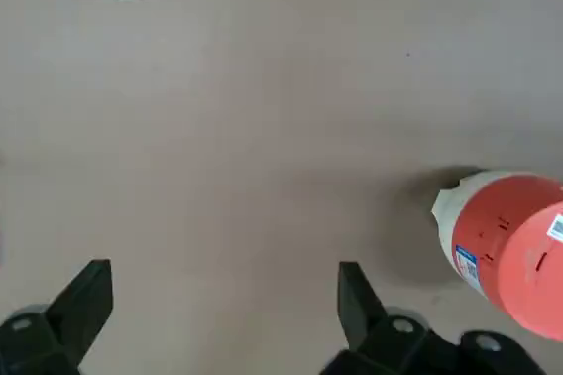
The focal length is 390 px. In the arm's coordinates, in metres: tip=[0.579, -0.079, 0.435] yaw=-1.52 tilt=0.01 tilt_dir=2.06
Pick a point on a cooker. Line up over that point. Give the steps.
Cooker: at (507, 245)
Where the gripper would land: (250, 137)
Error right in the picture ≈ 0.288 m
Error up in the picture ≈ -0.098 m
Picture right, in the arm's axes = (cos(yaw), sin(yaw)) = (cos(-1.52), sin(-1.52)) = (0.051, -0.999)
Picture up, in the arm's axes = (-sin(yaw), cos(yaw)) = (0.999, 0.051)
Move = error right × picture right + error up × picture up = 0.288 × (0.051, -0.999) + (-0.098) × (0.999, 0.051) = (-0.083, -0.293) m
New position = tip + move = (0.579, -0.079) + (-0.083, -0.293) = (0.496, -0.372) m
Length of the move = √((-0.083)² + (-0.293)²) = 0.305 m
Lined up before moving (within 0.02 m)? 0.305 ≥ 0.02, so no
